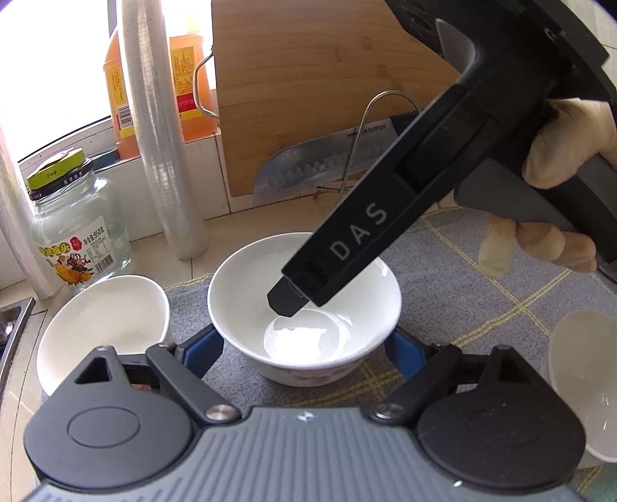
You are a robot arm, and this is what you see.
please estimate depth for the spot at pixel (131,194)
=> 12.2 inches
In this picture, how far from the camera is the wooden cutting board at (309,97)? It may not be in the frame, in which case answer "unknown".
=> 10.6 inches
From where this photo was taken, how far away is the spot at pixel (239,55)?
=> 9.6 inches
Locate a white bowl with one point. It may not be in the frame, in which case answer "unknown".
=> (239,294)
